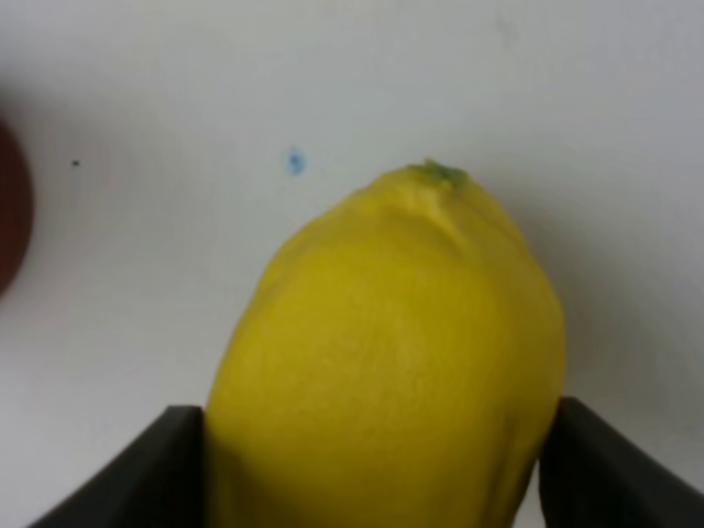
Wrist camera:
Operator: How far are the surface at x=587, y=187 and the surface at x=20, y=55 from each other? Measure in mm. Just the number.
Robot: 157
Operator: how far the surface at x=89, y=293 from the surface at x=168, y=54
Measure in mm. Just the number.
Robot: 69
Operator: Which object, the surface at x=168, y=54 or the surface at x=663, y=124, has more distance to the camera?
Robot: surface at x=168, y=54
